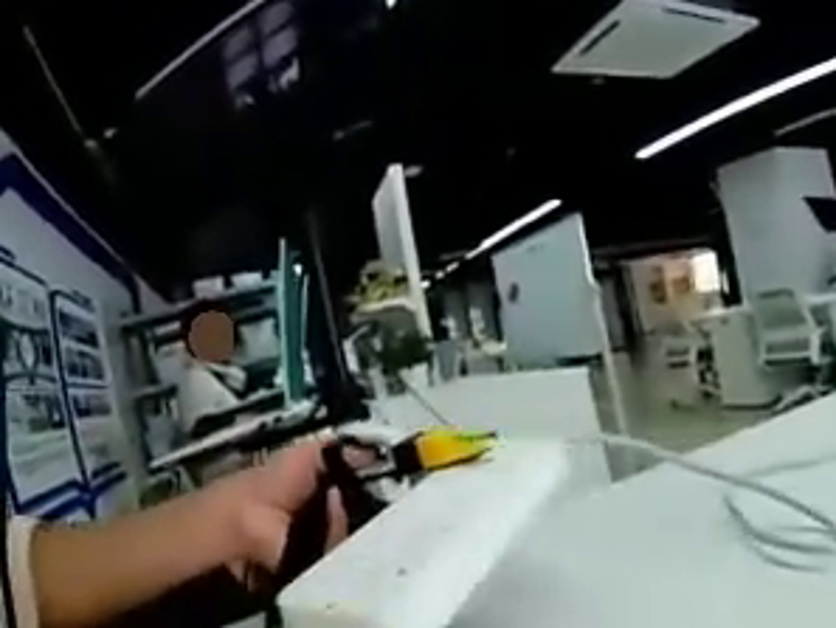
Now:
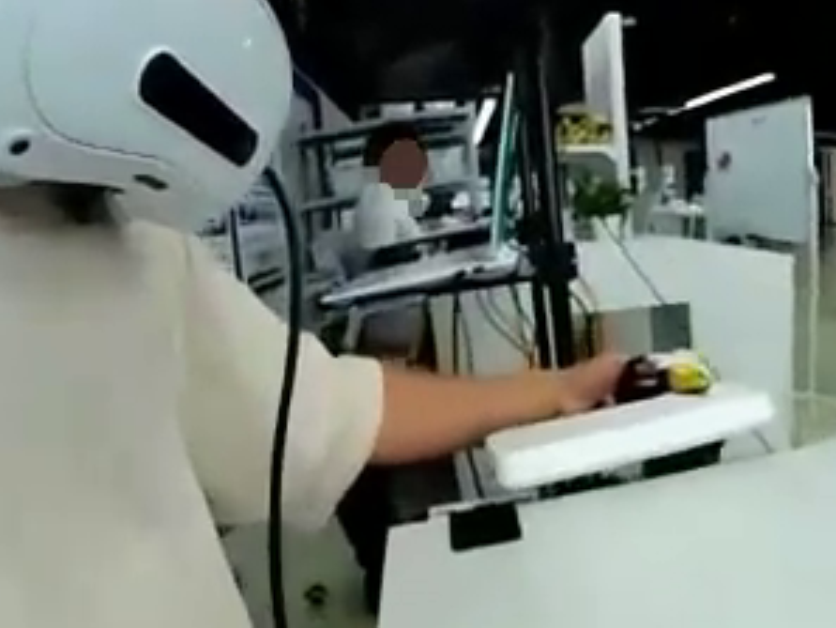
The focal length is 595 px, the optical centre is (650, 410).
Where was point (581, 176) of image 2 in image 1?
[385, 332]
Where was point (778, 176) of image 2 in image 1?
[563, 294]
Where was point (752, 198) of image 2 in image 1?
[544, 321]
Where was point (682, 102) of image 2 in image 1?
[478, 244]
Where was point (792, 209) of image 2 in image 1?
[581, 323]
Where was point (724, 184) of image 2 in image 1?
[517, 314]
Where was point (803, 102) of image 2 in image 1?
[574, 219]
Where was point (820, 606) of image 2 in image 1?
[544, 606]
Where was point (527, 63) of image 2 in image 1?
[301, 227]
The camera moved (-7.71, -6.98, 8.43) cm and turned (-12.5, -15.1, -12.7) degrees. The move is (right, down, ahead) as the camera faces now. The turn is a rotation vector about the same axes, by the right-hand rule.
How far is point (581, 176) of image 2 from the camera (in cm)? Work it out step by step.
Match in image 1: (385, 332)
Lens distortion: too large to triangulate
Depth by eye ≈ 310.1 cm
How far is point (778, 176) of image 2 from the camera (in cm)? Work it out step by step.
Match in image 1: (563, 294)
Lens distortion: too large to triangulate
Depth by eye ≈ 226.4 cm
